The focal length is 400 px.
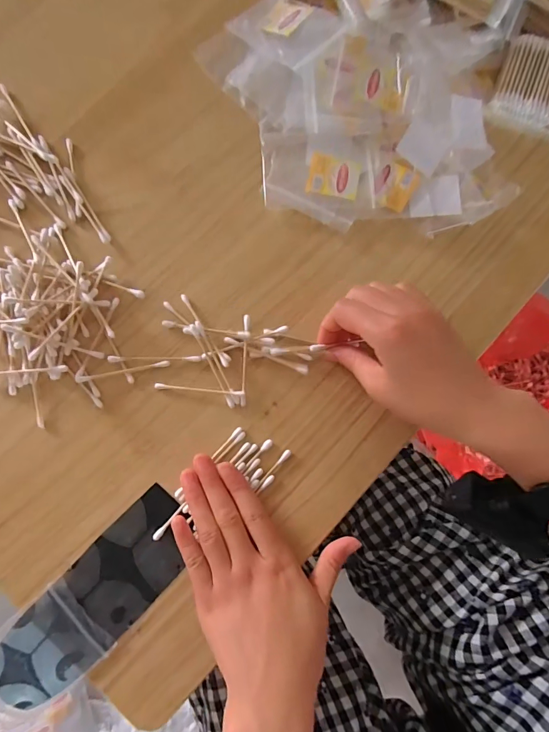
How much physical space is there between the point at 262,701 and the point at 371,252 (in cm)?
32.8

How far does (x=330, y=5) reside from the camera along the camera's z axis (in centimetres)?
39.5

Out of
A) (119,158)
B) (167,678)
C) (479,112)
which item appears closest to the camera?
(167,678)

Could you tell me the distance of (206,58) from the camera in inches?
14.52

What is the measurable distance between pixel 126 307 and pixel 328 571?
0.248m

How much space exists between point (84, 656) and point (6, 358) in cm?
21.8

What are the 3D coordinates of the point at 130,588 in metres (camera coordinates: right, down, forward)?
(-0.105, 0.162, 0.282)

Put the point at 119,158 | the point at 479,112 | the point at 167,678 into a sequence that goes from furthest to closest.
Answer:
the point at 479,112 → the point at 119,158 → the point at 167,678

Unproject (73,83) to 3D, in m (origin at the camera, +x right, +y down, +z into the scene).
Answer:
(-0.172, -0.239, 0.355)

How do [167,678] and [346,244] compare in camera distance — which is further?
[346,244]

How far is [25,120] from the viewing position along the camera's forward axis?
13.25 inches

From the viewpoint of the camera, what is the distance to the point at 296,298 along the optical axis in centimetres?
33.4

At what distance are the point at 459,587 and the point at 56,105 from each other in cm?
52.3

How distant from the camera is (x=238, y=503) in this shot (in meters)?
0.285

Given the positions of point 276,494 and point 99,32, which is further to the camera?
point 99,32

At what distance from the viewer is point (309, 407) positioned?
31.9 cm

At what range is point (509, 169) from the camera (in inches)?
14.90

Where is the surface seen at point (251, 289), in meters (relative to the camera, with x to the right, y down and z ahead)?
(-0.020, -0.062, 0.333)

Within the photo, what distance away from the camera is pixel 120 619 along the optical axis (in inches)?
10.85

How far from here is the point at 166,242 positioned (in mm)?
329

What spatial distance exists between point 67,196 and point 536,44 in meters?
0.437

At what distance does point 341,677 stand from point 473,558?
14.8 cm

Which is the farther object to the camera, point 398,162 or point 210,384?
point 398,162
